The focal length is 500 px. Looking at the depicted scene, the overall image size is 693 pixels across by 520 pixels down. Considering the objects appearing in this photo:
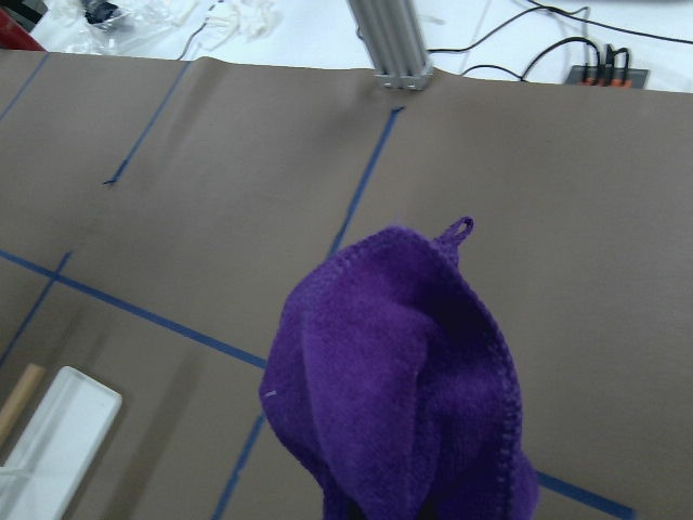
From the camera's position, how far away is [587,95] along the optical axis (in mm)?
534

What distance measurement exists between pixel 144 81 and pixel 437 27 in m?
0.492

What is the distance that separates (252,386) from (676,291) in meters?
0.402

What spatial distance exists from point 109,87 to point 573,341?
83.9 cm

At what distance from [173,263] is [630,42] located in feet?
2.132

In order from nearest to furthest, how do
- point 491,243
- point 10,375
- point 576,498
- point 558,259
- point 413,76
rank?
point 576,498 → point 558,259 → point 491,243 → point 413,76 → point 10,375

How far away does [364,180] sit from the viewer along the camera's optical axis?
0.589 metres

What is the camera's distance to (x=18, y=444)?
0.591 m

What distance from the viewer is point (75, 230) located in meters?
0.735

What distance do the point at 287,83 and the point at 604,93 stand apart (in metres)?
0.409

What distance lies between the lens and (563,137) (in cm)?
52.2

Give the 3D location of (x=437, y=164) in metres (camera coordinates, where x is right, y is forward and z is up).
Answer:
(0.101, 0.562, 0.106)

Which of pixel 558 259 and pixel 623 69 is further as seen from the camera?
pixel 623 69

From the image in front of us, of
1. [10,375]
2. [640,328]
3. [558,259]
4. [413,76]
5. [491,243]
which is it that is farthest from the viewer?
[10,375]

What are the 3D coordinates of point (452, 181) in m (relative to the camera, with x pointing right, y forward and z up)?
(0.114, 0.546, 0.084)

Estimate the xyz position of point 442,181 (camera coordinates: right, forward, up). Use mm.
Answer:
(104, 550, 85)

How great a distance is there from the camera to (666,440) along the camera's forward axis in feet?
1.241

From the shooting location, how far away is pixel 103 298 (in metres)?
0.653

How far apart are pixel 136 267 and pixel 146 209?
0.297ft

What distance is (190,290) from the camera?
1.991 feet

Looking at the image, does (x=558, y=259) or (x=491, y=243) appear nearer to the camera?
(x=558, y=259)

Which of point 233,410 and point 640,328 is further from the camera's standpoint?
point 233,410

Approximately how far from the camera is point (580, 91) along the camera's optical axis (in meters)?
0.539
